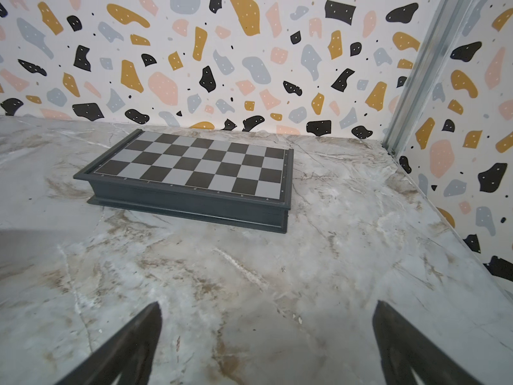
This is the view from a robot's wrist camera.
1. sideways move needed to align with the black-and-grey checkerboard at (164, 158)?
Estimate: 13.9 centimetres to the left.
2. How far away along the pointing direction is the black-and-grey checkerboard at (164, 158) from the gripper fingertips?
Looks like 20.9 centimetres.
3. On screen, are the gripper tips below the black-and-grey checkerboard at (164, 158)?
Yes.
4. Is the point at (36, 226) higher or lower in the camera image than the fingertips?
In the camera image, the point at (36, 226) appears higher than the fingertips.
